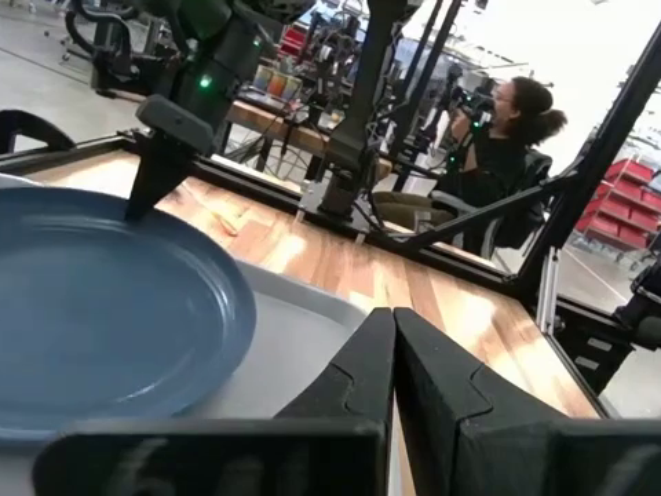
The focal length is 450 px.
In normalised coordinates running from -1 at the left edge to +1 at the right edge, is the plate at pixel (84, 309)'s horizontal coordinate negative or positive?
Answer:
negative
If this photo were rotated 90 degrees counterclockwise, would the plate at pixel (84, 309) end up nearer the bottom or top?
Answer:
bottom
